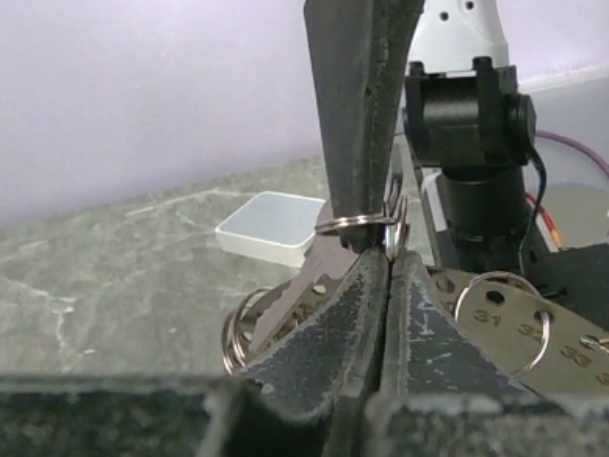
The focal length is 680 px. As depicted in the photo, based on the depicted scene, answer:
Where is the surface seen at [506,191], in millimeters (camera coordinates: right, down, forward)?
(149, -27, 481)

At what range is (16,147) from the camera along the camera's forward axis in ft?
2.728

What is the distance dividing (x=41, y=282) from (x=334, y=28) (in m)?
0.599

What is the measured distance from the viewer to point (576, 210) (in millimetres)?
524

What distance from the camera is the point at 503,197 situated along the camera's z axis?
48.2 cm

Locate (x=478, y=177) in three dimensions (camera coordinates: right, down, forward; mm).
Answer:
(126, -37, 474)

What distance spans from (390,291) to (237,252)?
518 mm

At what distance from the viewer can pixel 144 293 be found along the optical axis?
61.8cm

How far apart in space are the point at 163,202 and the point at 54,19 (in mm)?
224

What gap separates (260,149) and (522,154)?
0.425m

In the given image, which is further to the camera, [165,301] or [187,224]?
[187,224]

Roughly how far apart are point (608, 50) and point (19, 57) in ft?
2.162

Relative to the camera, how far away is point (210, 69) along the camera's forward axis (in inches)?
30.43

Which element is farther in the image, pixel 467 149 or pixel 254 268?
pixel 254 268

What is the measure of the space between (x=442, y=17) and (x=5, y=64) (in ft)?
1.765

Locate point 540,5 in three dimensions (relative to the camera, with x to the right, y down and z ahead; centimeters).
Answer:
(26.6, -25.2, 71.6)

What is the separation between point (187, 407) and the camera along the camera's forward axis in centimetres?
3.6

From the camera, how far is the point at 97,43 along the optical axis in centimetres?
76.3

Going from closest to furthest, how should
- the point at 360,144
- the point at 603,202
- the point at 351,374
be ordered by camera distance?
the point at 351,374, the point at 360,144, the point at 603,202

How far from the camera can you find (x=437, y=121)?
44.3cm

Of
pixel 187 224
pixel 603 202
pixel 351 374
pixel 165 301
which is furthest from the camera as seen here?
pixel 187 224

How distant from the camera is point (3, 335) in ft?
2.056

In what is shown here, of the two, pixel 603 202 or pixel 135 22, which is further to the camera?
pixel 135 22
